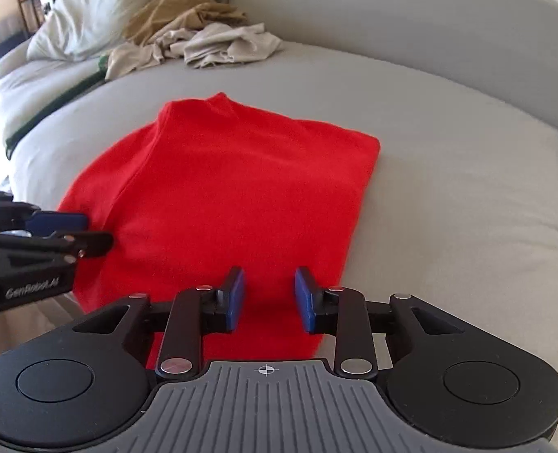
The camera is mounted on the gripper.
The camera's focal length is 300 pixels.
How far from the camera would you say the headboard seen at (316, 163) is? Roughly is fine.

Not in this picture

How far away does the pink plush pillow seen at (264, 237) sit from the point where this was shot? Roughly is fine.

No pink plush pillow visible

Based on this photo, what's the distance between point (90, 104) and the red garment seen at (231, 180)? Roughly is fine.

42 cm

